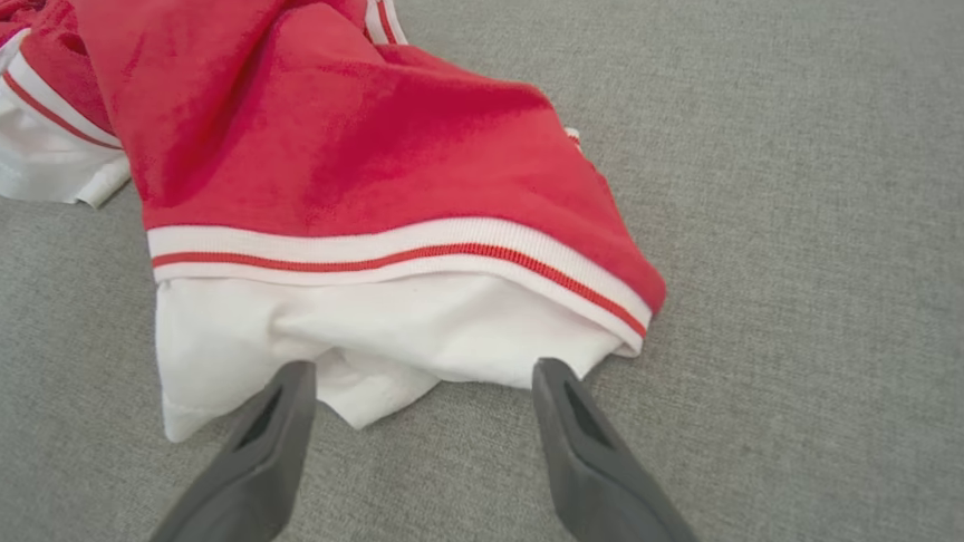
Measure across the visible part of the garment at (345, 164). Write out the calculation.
Physical size ≈ 13.2 cm
Edges: (144, 209), (557, 117)
Size in pixels = sqrt((557 - 144)^2 + (209 - 117)^2) = 423 px
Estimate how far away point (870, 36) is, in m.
0.21
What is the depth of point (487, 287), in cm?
13.5
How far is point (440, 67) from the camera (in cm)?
20.7
